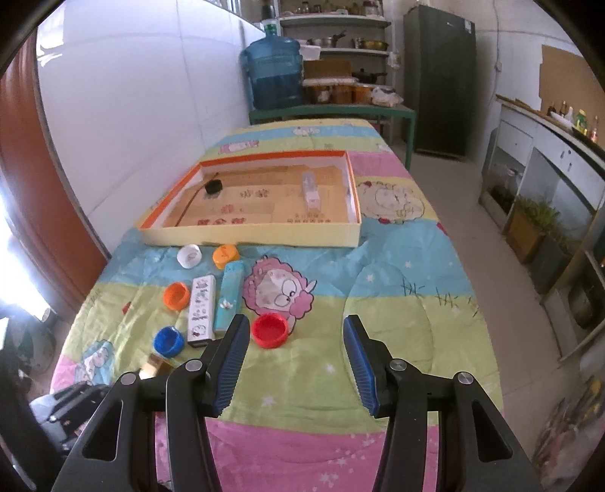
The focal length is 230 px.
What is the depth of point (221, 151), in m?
0.559
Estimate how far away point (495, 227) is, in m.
1.019
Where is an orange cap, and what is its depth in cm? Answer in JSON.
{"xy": [225, 253], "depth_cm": 25.1}
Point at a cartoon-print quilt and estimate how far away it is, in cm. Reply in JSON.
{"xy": [297, 429], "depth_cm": 13.4}
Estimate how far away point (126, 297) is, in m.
0.230
